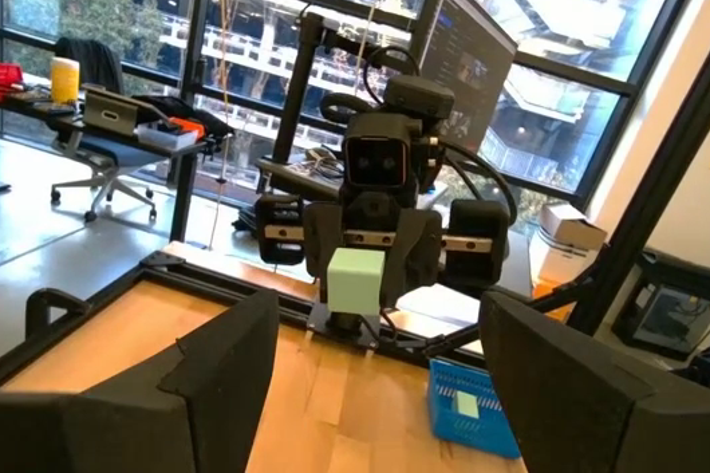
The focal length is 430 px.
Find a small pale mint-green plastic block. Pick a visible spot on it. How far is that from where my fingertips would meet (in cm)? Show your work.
Where the fingertips would meet: at (380, 311), depth ≈ 11.0 cm
Small pale mint-green plastic block: at (355, 269), depth ≈ 25.5 cm
Ahead = object depth - fingertip depth = 25.5 - 11.0 = 14.5 cm
Right of the fingertips ≈ -0.1 cm
Down from the fingertips ≈ 0.1 cm
Distance = √(ahead² + right² + down²) = √(14.5² + (-0.1)² + 0.1²) = 14.5 cm
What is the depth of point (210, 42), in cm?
332.5
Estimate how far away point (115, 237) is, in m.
2.68
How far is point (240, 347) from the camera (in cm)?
7.7
